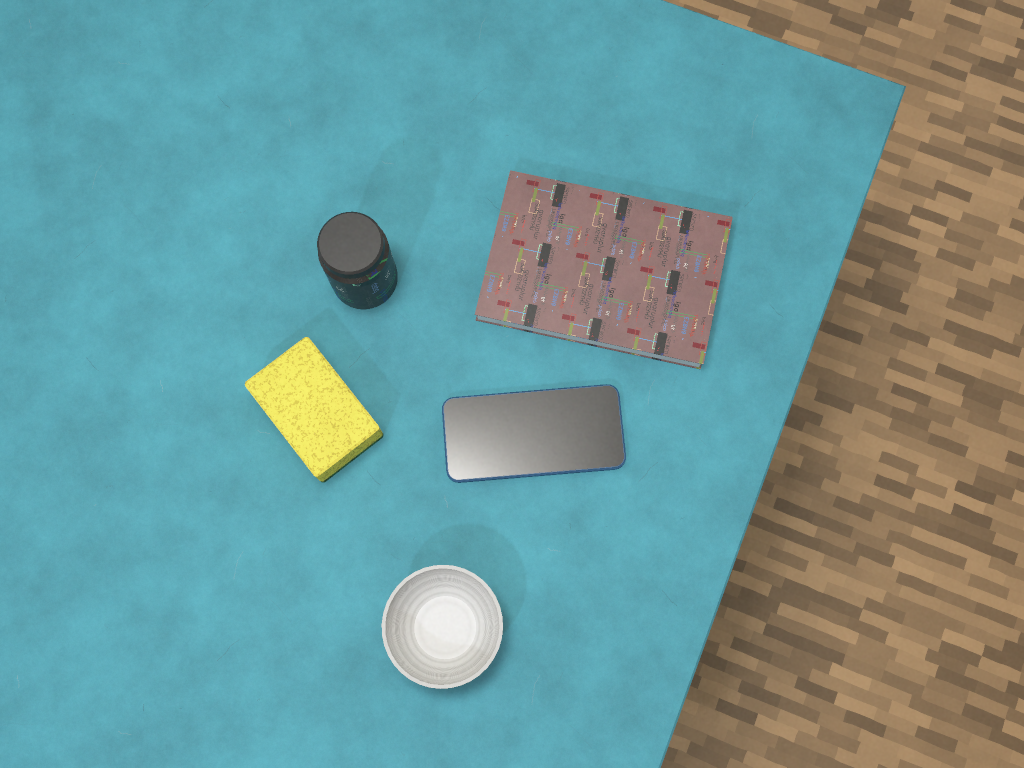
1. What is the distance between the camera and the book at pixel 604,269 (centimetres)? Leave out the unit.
107.6
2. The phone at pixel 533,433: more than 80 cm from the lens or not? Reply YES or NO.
YES.
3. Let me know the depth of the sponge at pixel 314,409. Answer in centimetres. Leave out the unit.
103.0
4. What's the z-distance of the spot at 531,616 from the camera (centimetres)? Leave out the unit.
102.4
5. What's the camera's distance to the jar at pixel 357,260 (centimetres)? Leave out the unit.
99.6
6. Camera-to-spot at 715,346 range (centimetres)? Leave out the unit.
107.9
